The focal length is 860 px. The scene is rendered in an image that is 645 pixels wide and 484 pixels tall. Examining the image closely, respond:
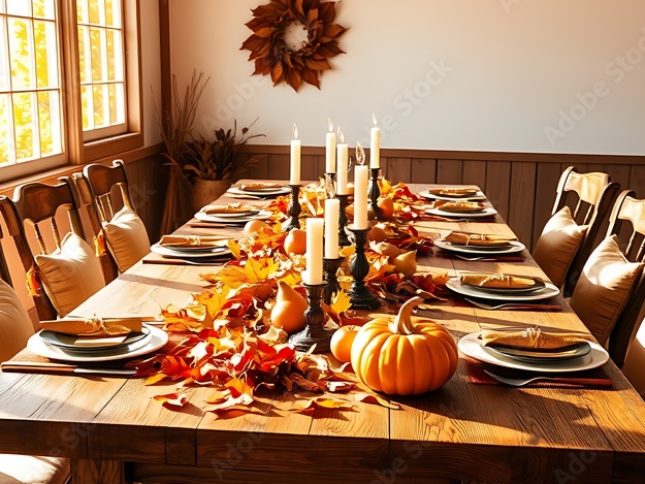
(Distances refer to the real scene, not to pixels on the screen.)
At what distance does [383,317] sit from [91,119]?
365 cm

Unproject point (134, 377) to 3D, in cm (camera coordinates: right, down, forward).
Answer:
(-36, 26, 166)

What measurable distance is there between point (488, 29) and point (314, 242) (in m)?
4.26

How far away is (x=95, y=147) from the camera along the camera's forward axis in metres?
4.75

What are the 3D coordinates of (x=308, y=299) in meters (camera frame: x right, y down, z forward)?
(-0.03, 0.13, 1.92)

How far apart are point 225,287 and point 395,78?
3776 mm

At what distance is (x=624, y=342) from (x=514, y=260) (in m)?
0.43

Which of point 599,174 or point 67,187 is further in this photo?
point 599,174

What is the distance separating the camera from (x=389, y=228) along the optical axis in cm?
283

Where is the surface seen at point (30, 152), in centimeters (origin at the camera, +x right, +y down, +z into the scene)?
(-141, -43, 415)

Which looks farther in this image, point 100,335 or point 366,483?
point 100,335

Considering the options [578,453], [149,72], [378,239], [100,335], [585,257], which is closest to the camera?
[578,453]

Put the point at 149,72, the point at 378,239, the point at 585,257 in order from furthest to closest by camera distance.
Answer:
the point at 149,72
the point at 585,257
the point at 378,239

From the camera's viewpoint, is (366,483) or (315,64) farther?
(315,64)

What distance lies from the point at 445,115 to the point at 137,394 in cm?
441

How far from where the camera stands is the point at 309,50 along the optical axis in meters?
5.63

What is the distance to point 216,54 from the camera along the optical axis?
5772 mm

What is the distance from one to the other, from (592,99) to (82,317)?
4363 mm

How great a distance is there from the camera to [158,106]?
5.81 m

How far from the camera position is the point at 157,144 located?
5.84 metres

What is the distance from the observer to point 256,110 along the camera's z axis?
582cm

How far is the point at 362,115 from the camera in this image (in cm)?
574

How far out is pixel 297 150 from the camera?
2536mm
